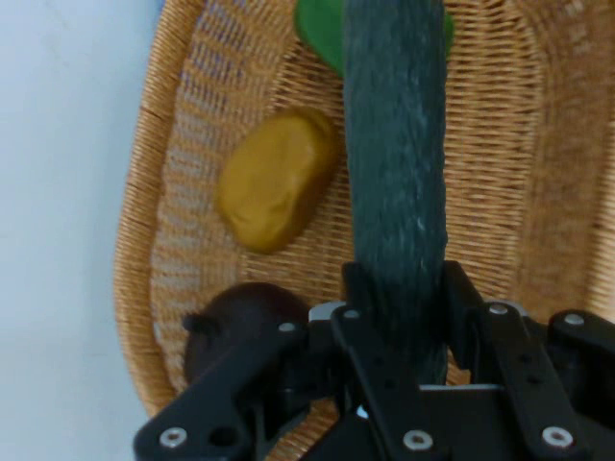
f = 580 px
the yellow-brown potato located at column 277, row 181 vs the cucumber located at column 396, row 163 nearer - the cucumber
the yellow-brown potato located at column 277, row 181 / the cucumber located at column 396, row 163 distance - 5.2 inches
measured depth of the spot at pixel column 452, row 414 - 4.4 inches
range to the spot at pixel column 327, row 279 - 12.5 inches
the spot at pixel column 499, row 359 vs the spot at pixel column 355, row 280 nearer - the spot at pixel column 499, row 359
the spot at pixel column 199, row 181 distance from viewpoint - 13.5 inches
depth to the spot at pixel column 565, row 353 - 5.7 inches
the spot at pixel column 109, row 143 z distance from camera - 15.6 inches
